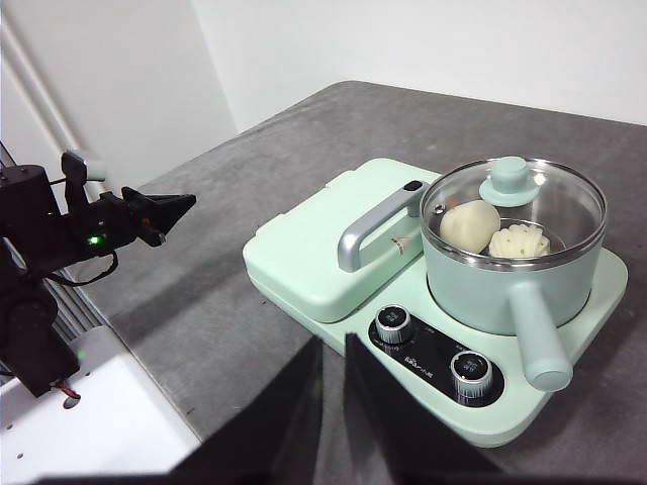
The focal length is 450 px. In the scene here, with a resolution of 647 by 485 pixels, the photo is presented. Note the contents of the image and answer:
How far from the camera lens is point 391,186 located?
0.572 m

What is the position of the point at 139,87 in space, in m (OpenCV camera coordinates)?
(-0.599, -0.480, 1.427)

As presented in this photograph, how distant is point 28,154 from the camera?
1.275m

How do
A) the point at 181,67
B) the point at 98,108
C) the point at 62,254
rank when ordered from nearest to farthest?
1. the point at 62,254
2. the point at 98,108
3. the point at 181,67

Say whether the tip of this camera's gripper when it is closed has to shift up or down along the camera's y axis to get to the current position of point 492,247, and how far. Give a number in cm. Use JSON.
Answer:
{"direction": "up", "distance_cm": 2.4}

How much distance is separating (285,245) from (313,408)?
0.429m

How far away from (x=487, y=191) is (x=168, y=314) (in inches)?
16.90

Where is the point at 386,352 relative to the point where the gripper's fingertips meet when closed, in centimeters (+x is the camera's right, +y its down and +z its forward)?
(5.0, 7.3, 29.7)

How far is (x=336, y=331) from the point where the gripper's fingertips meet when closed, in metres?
0.334

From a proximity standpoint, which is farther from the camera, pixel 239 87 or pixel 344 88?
pixel 239 87

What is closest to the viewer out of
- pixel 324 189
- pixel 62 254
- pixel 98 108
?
pixel 62 254

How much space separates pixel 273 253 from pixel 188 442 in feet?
0.689

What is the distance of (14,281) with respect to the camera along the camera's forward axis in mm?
471

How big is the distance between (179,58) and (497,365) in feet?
4.734

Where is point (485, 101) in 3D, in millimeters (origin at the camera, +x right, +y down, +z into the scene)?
(305, -277, 906)

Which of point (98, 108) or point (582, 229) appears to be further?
point (98, 108)

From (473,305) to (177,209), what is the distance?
36.9cm

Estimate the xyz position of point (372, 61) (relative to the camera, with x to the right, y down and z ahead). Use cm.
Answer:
(9.6, -42.3, 107.3)

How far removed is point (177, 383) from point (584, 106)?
2.522ft

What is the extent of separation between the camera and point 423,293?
470mm

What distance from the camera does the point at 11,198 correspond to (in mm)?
433

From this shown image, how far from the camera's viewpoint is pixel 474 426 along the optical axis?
35.3 cm

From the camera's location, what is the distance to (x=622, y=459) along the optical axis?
0.364 metres

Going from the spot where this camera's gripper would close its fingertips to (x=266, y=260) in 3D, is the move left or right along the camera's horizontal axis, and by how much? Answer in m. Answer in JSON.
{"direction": "left", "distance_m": 0.074}

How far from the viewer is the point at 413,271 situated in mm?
496

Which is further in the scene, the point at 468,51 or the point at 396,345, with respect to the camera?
the point at 468,51

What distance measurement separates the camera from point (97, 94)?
135.2cm
